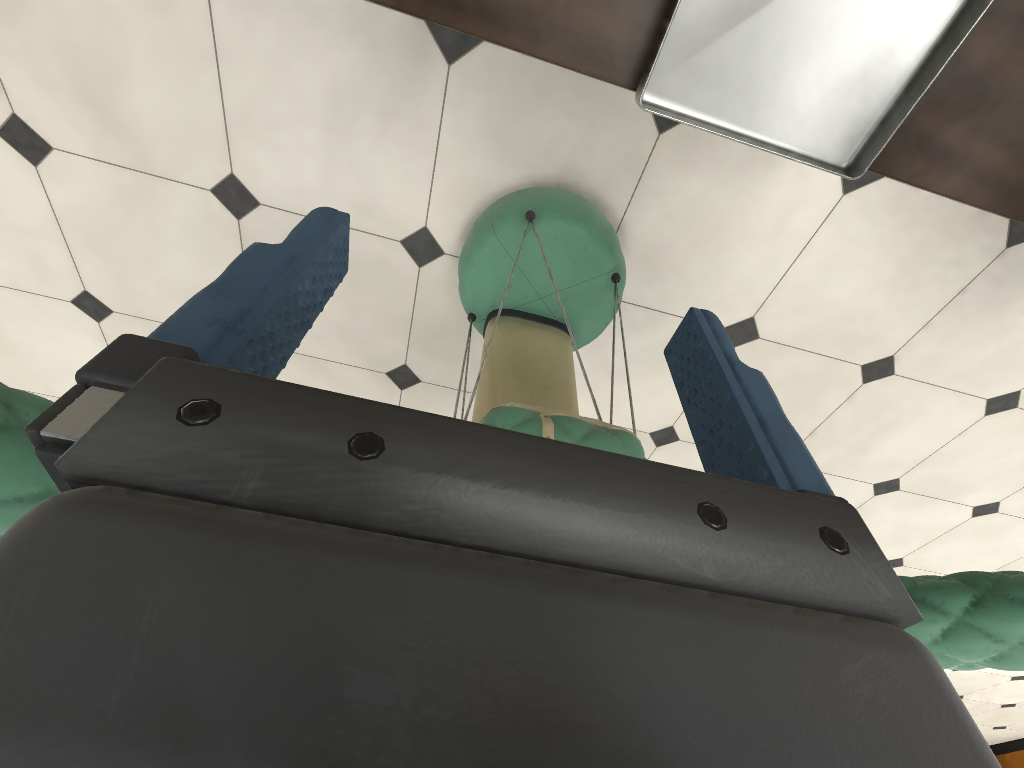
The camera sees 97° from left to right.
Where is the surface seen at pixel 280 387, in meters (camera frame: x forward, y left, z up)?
(0.063, 0.032, 0.000)

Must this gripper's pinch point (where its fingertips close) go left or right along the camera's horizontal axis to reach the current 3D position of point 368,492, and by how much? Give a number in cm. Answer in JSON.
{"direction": "left", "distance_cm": 2.0}

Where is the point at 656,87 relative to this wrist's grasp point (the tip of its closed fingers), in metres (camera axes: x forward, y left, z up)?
(0.314, -0.145, 0.272)

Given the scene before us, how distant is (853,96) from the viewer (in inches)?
18.17

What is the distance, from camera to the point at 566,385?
1.22 meters

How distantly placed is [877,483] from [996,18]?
2408mm

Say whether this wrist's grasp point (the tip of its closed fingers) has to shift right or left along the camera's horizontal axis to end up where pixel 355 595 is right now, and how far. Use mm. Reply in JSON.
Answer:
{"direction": "left", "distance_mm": 19}

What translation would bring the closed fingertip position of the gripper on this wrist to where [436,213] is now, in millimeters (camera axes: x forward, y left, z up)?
(1300, 244, 513)

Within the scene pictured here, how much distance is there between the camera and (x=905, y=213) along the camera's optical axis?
1386 millimetres

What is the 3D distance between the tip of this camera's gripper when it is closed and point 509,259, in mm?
1203

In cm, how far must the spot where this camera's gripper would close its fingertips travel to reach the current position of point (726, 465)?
8.1

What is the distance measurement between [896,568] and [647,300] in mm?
2588

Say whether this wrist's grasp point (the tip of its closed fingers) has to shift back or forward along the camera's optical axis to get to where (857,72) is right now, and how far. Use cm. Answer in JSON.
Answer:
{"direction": "forward", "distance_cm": 29.9}

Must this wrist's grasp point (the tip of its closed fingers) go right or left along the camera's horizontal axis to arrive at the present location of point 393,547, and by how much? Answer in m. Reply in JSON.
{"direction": "left", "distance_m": 0.016}

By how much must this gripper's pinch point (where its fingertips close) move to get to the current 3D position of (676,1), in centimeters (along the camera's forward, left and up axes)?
(25.2, -14.2, 30.7)

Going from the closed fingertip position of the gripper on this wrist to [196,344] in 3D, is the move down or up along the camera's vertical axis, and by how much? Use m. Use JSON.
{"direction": "down", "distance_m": 0.024}

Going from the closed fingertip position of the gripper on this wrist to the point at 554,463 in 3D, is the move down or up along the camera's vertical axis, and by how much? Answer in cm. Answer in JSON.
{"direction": "down", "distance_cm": 4.3}

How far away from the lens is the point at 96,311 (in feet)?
5.77

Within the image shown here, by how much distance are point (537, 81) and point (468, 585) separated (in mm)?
1422

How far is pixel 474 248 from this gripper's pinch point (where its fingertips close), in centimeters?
122.3
